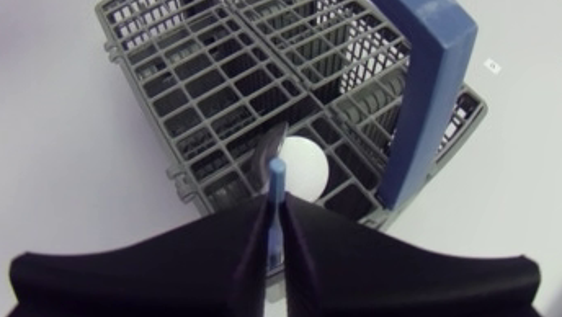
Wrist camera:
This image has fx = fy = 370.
Work out how far the surface at (0, 2) is from the camera's viewpoint. Round it.
=> Depth: 43 centimeters.
How far is the surface at (512, 151) from where the picture was taken? Round it.
=> The surface at (512, 151) sits about 29 centimeters away.
is the camera less than 50 centimeters away from the surface at (494, 134)
True or false?
=> true
distance camera the surface at (129, 169)
Round it.
=> Looks like 30 centimeters.
